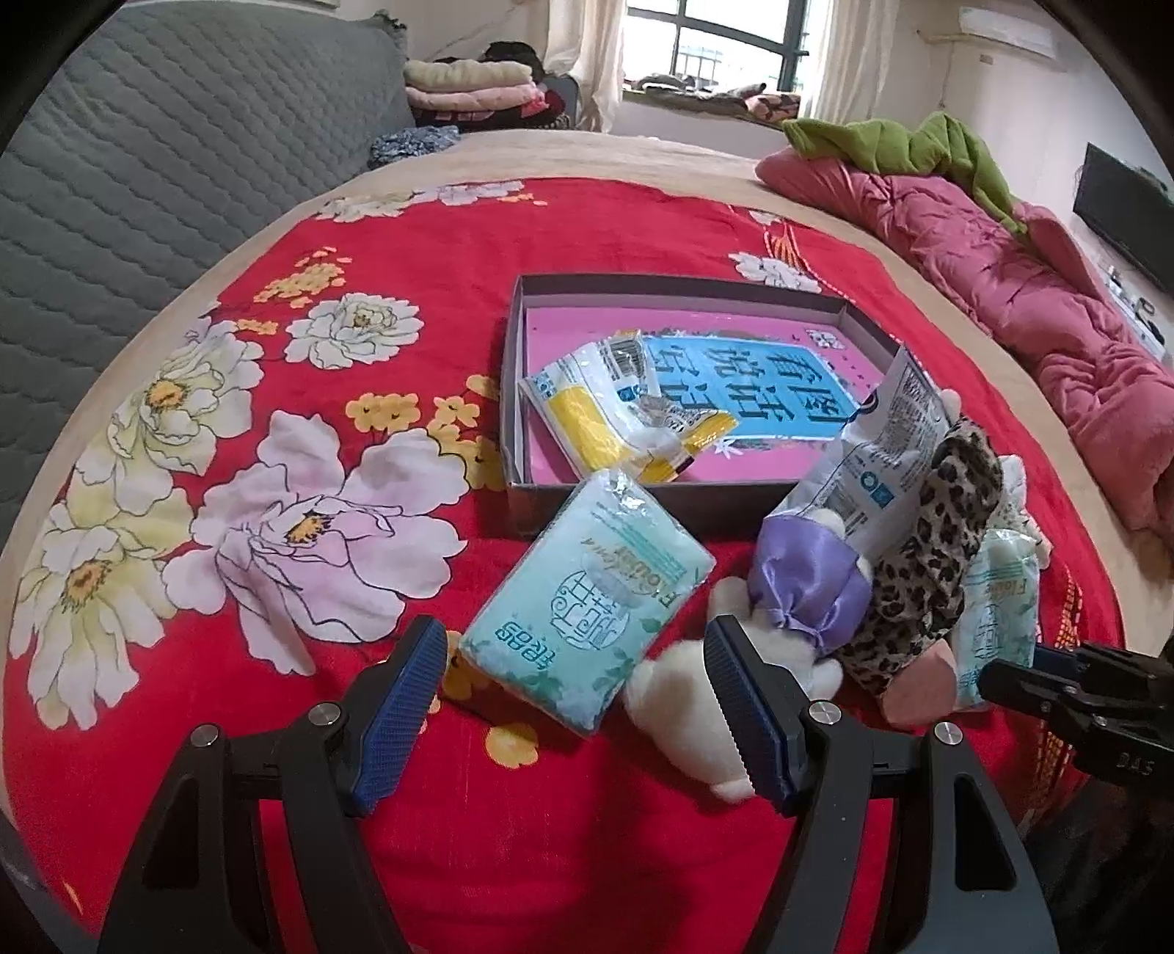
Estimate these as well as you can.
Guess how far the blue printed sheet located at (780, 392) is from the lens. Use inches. approximately 10.7 inches
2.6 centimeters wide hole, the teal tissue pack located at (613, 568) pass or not no
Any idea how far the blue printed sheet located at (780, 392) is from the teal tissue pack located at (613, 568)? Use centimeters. approximately 20.3 centimeters
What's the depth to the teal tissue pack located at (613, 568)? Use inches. approximately 5.5 inches
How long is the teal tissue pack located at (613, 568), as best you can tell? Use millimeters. approximately 75 millimeters
